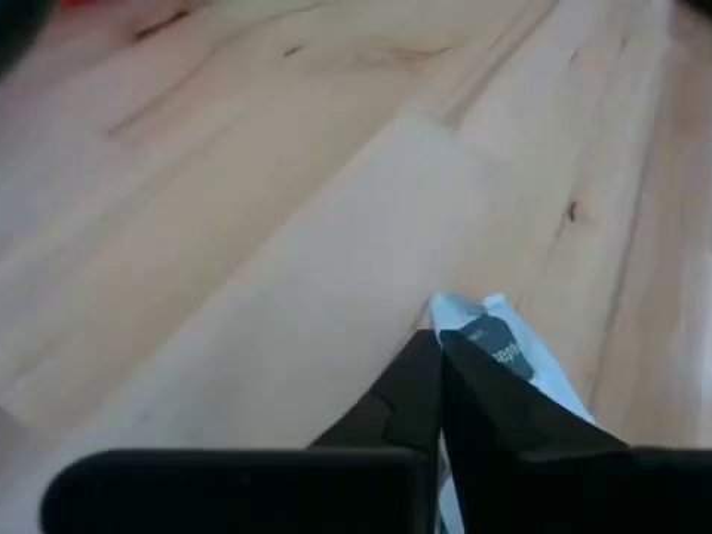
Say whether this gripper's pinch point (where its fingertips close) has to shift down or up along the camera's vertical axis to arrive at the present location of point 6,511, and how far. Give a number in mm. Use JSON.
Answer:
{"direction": "down", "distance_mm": 22}

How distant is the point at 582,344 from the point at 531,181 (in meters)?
0.066

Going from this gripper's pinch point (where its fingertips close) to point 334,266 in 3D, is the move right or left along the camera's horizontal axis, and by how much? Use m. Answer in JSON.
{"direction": "left", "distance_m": 0.025}

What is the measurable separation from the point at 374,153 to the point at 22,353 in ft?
0.357

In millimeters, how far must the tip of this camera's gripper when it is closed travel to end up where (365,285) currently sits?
31

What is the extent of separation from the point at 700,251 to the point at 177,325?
0.623ft

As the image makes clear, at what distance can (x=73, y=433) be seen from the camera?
0.095 meters

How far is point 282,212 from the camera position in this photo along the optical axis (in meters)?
0.137

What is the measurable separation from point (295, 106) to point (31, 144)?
7.5 cm

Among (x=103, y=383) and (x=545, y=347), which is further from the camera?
(x=545, y=347)

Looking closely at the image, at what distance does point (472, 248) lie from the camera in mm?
148

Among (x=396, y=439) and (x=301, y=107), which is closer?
(x=396, y=439)

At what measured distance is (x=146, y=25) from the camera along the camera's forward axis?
0.544ft

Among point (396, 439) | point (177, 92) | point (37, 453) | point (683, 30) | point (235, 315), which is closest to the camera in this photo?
point (396, 439)

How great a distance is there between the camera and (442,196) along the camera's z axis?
6.19 inches

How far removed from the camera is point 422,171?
0.162 m

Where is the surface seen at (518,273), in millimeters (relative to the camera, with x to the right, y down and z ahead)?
(51, 2, 147)

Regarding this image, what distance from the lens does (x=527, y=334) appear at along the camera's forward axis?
0.438ft

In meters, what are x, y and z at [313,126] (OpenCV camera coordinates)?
(-0.014, -0.046, 0.160)

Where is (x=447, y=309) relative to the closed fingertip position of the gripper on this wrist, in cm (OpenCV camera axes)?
(0.6, -0.8, 2.4)

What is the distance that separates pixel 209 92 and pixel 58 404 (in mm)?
101

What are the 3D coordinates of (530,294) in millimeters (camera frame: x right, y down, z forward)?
(53, 8, 143)

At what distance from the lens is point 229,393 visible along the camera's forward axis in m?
0.106

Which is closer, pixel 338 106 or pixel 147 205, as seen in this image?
pixel 147 205

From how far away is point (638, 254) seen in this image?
0.550 ft

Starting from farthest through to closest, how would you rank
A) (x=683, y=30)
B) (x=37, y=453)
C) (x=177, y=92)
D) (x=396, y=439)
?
1. (x=683, y=30)
2. (x=177, y=92)
3. (x=37, y=453)
4. (x=396, y=439)

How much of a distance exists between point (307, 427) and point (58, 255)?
0.069 metres
